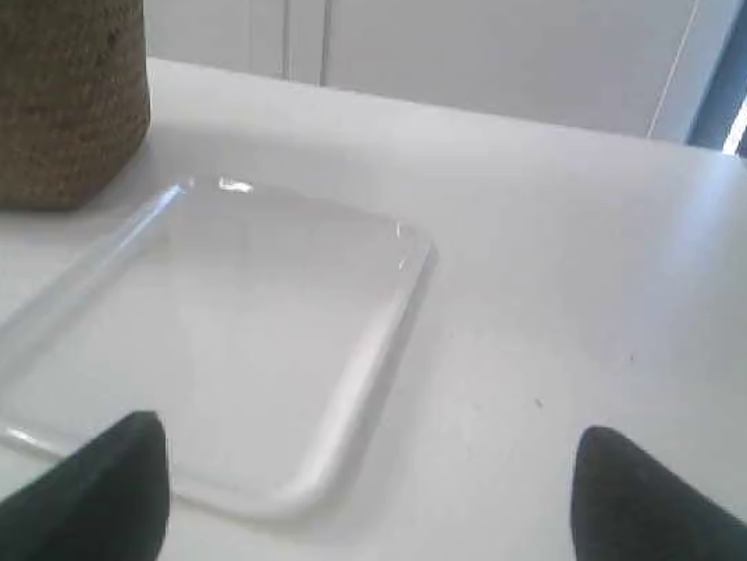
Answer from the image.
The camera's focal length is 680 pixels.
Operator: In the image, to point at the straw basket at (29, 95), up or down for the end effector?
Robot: up
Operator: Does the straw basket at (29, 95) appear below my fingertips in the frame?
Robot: no
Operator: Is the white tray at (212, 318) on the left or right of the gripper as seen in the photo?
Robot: left
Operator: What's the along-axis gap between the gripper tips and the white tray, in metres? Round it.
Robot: 0.26
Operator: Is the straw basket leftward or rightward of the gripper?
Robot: left
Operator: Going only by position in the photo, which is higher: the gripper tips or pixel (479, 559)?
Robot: the gripper tips
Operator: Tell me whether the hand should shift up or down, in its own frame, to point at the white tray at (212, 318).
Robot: down
